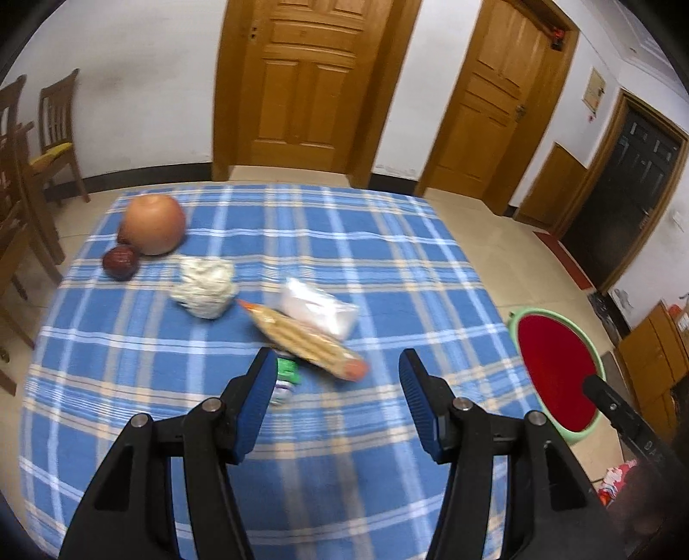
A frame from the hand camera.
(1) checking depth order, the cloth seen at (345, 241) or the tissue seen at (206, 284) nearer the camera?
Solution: tissue
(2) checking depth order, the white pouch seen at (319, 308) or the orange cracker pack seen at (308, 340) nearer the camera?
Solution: orange cracker pack
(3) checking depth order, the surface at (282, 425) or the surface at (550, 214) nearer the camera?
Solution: surface at (282, 425)
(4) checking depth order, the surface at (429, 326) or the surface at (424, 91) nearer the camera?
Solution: surface at (429, 326)
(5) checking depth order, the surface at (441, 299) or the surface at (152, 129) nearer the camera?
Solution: surface at (441, 299)
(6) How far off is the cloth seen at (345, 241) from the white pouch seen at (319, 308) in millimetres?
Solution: 130
